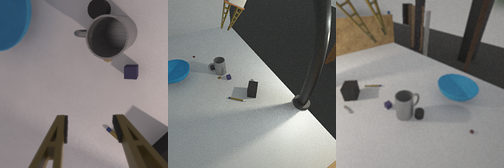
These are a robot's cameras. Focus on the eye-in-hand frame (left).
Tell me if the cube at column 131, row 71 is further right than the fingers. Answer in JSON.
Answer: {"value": true}
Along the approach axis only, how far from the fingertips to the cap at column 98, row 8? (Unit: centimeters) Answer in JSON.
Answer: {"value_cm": 27.7}
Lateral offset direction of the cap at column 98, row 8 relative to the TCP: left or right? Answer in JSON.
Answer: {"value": "right"}
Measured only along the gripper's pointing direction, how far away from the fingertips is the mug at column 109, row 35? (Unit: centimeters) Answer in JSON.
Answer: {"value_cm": 28.9}
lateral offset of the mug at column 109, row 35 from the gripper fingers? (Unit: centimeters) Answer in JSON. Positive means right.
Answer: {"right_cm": 6.3}
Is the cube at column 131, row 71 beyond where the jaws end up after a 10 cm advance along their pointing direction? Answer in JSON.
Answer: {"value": true}
